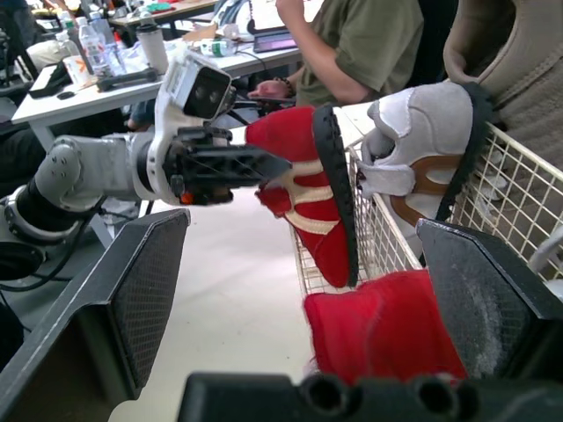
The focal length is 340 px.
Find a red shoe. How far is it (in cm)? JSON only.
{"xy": [311, 195], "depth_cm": 26.4}
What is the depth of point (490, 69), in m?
0.21
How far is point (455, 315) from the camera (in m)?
0.08
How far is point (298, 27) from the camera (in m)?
0.87
